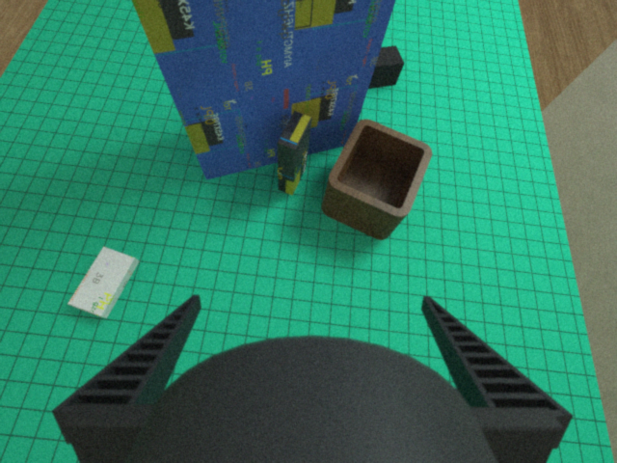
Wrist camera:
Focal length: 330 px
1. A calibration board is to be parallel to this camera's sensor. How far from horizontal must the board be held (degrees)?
22°
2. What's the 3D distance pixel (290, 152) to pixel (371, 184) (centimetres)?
10.9 cm
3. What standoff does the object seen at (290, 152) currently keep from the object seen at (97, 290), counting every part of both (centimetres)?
14.8 cm
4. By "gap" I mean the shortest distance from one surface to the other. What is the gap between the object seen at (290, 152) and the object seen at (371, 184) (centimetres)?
3.2 cm
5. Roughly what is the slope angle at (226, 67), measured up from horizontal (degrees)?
90°
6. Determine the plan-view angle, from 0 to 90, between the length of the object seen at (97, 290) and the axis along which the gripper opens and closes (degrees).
71°
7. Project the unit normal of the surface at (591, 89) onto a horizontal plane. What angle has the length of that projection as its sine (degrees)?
90°
